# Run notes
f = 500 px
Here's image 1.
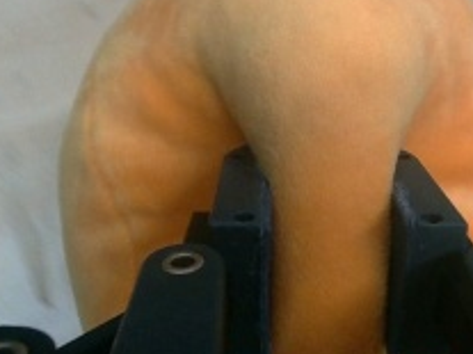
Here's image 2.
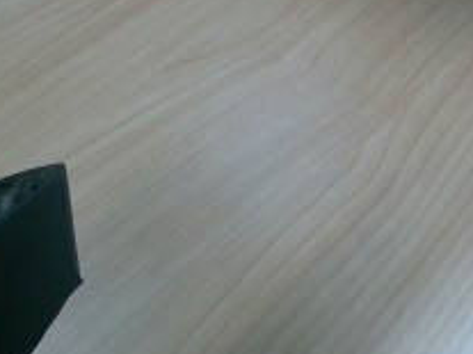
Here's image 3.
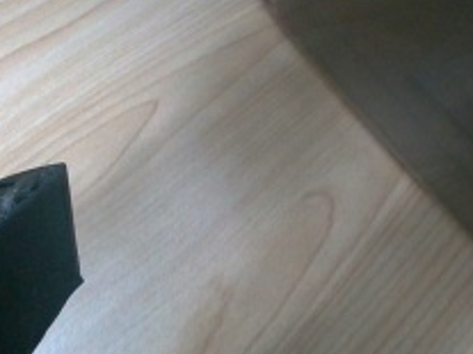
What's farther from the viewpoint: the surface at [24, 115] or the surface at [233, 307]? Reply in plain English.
It would be the surface at [24, 115].
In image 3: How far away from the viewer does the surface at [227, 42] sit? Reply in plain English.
Around 18.1 cm.
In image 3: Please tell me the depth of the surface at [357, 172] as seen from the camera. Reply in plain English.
Looks like 15.7 cm.
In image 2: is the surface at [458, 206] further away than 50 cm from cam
no
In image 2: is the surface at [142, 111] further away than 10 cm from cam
yes
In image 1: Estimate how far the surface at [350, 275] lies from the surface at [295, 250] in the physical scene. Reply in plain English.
About 1.0 cm, straight-line.
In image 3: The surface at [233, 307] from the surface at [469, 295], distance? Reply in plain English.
approx 6.8 cm
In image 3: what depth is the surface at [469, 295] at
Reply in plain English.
The surface at [469, 295] sits about 13.9 cm away.
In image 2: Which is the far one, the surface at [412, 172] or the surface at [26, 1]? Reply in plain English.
The surface at [26, 1] is the farther one.
